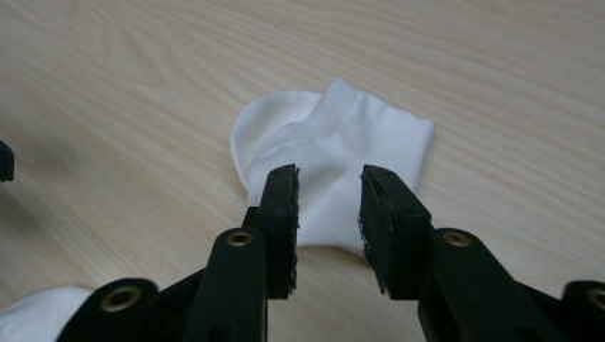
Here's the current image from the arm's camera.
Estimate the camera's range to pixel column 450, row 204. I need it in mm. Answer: Around 156mm.
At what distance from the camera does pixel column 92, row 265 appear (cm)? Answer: Its depth is about 15cm.
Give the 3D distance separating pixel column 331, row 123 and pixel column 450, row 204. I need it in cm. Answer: Somewhere around 7cm.
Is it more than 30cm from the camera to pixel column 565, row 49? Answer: Nope
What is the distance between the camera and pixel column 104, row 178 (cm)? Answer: Approximately 17cm.
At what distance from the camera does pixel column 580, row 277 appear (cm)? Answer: I'd say 14cm.
